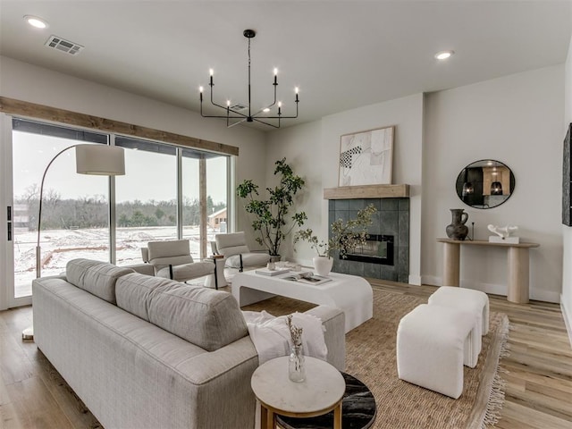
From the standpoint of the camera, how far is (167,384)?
3.61ft

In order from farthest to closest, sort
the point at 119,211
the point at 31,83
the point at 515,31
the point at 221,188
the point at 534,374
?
the point at 221,188, the point at 119,211, the point at 31,83, the point at 515,31, the point at 534,374

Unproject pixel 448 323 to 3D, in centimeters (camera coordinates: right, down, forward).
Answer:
(110, 74, 206)

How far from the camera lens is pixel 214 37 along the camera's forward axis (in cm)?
324

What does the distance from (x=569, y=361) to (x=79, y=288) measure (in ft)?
12.3

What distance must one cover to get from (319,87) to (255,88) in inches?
38.3

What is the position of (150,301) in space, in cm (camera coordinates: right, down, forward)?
(-68, 44, 152)

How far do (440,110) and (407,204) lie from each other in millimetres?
1562

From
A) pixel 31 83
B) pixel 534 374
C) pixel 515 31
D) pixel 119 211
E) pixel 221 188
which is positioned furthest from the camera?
pixel 221 188

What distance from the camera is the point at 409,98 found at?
4926mm

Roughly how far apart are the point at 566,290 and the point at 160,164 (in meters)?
5.93

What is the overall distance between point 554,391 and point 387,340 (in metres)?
1.14

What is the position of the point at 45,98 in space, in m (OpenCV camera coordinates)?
(-3.13, -1.50, 3.94)

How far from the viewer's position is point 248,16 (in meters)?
2.88

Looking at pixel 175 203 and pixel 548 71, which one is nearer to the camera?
pixel 548 71

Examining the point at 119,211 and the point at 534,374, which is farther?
the point at 119,211

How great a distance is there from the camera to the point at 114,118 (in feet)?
15.1

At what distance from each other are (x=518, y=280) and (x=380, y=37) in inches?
134

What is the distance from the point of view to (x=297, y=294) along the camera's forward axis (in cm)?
303

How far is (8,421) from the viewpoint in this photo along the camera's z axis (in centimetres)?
172

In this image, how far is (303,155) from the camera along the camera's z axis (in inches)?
262

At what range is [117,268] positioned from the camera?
6.54ft

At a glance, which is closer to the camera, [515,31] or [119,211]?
[515,31]
